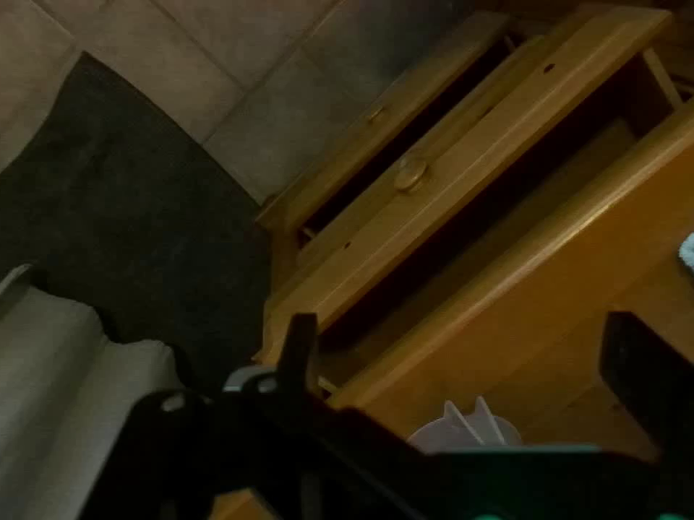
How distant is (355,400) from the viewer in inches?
19.62

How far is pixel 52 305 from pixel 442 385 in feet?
3.783

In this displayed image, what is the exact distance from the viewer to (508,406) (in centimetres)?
51.1

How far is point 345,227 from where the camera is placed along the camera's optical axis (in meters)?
0.691

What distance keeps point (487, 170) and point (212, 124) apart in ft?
2.855

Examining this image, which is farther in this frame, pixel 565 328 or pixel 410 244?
pixel 410 244

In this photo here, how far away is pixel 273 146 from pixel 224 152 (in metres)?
0.117

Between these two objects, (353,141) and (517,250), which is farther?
(353,141)

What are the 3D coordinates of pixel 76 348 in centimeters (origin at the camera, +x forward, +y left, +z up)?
(124.3, 62.4, -20.5)

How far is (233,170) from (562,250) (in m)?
0.978

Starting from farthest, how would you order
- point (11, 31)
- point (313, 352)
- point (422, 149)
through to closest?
point (11, 31)
point (422, 149)
point (313, 352)

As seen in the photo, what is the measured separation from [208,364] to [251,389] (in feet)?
4.803

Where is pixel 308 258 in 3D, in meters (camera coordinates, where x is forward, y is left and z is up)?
(0.752, 0.054, 0.001)

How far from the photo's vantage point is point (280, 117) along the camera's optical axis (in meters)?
1.234

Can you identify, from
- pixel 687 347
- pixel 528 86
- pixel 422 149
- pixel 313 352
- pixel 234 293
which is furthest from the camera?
pixel 234 293

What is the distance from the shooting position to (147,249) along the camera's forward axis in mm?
1344

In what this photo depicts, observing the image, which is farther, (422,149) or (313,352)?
(422,149)

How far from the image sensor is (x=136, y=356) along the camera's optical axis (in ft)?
4.249

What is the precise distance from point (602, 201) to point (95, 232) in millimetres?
1214

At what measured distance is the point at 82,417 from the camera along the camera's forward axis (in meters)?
1.113

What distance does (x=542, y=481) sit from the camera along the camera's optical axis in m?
0.087

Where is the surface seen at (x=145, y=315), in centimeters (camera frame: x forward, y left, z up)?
(142.3, 53.3, -14.7)

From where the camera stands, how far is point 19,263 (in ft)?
4.395
